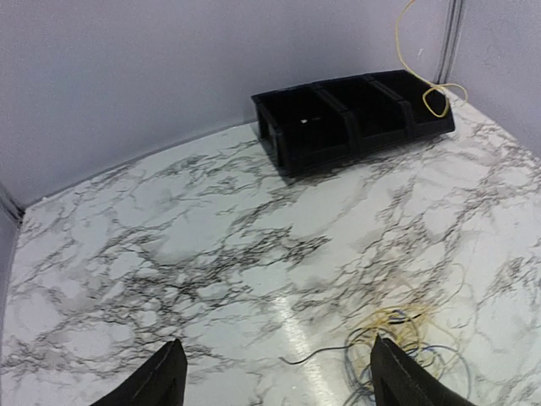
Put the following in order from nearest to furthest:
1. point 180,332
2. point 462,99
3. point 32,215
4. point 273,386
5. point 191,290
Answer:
point 273,386 < point 180,332 < point 191,290 < point 32,215 < point 462,99

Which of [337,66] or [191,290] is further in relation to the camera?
[337,66]

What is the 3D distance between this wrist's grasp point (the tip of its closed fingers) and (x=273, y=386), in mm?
209

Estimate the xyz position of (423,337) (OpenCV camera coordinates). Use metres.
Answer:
(0.167, 0.146, 0.271)

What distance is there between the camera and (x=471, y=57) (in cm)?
57.7

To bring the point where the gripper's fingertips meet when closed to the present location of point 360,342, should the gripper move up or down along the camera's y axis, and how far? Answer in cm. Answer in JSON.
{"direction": "down", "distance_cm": 9.3}

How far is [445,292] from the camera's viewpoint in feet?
0.993

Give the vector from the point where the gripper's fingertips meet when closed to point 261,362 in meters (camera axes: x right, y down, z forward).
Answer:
(-0.016, 0.111, 0.182)

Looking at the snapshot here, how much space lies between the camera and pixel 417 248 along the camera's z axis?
34.9 centimetres

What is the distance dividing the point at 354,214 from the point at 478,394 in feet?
0.952

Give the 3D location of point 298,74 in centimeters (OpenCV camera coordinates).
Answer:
(4.9, -28.7, 56.2)

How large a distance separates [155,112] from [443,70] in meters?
0.779

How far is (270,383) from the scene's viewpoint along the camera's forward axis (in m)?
0.258

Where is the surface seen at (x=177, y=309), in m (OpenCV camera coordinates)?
(-0.120, 0.122, 0.320)

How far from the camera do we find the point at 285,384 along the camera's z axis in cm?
25.7

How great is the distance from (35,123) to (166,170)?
11.71 inches

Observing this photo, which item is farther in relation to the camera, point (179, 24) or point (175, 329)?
point (179, 24)

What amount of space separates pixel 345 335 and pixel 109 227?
0.387 meters

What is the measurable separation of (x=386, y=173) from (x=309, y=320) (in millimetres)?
272

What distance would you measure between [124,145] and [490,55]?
903 millimetres

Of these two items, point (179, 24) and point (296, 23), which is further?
point (296, 23)

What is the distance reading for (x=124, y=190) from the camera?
468 millimetres

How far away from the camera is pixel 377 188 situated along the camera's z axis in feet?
1.393

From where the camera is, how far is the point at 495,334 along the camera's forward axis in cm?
25.4

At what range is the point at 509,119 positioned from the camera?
53.0 cm

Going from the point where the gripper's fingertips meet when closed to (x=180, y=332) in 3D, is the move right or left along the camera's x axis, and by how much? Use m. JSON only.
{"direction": "left", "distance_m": 0.113}

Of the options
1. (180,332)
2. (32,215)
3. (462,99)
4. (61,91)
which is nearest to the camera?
(180,332)
